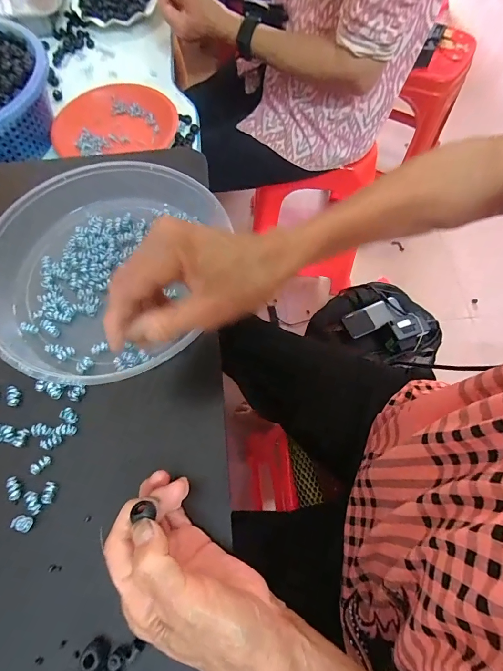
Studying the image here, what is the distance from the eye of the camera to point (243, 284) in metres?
0.212

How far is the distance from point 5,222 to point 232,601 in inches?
14.59

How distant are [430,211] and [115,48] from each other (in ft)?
2.381

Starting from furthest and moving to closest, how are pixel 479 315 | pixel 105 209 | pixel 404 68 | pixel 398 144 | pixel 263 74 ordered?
pixel 398 144, pixel 479 315, pixel 263 74, pixel 404 68, pixel 105 209

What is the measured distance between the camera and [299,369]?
1.817 ft

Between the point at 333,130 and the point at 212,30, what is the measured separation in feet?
0.879

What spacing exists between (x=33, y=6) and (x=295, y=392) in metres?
1.120

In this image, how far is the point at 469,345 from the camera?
1161 millimetres

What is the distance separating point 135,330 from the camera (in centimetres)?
21.2

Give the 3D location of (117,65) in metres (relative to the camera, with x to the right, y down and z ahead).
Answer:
(-0.256, -0.511, 0.660)

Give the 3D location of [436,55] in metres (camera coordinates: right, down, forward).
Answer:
(0.506, -0.767, 0.979)

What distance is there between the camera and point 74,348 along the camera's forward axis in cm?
31.4

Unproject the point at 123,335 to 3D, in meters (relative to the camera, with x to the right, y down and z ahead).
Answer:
(-0.080, 0.000, 0.213)

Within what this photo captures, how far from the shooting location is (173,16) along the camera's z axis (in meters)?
0.590

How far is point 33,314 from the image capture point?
322 millimetres

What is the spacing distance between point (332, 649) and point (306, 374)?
35.1 cm

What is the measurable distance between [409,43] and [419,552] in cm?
74.7

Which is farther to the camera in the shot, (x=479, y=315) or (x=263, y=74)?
(x=479, y=315)

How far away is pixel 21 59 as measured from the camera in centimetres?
49.6

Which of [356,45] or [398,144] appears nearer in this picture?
[356,45]

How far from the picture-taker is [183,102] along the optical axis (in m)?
0.602

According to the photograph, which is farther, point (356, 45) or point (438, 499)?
point (356, 45)

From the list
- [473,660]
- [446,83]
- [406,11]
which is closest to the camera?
[473,660]
